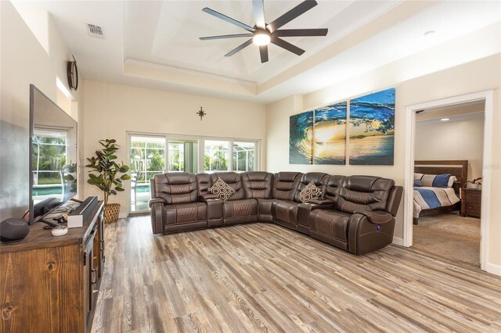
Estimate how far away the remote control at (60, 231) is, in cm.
143.6
